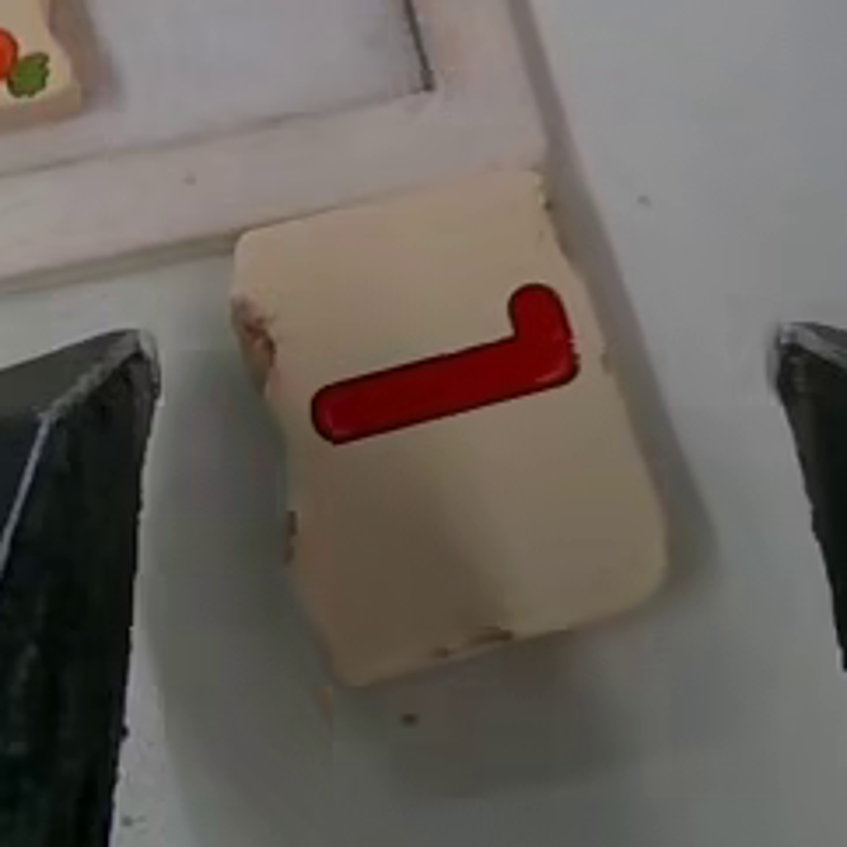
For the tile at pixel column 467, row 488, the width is 2.6 cm.
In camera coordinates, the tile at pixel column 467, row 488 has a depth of 10.2 cm.
